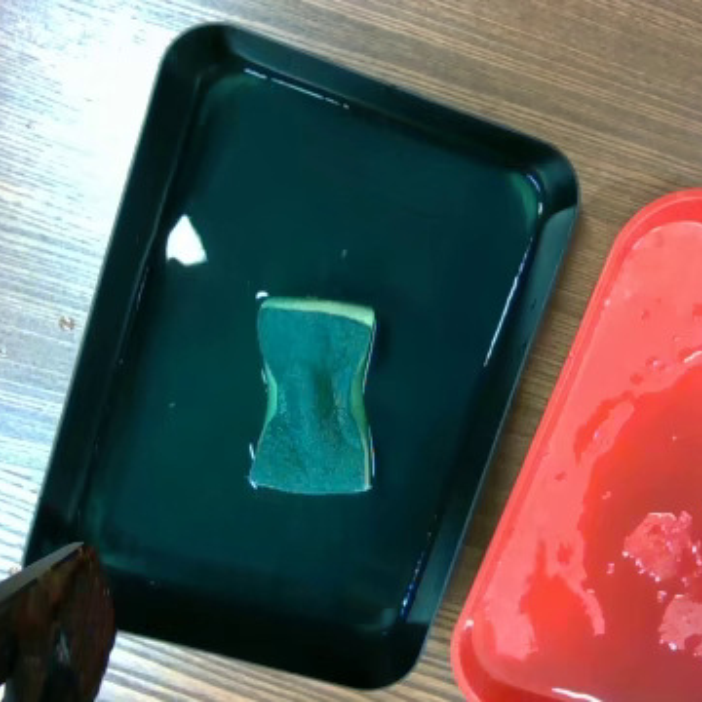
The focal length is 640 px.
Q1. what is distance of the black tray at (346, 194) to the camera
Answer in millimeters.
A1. 305 millimeters or so.

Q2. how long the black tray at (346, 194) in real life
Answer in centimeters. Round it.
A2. My estimate is 27 centimeters.

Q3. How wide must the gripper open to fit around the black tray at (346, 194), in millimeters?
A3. Looks like 195 millimeters.

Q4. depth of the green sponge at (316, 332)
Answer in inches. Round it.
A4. 11 inches or so.

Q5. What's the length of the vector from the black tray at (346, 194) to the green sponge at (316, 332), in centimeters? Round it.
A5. Looks like 7 centimeters.

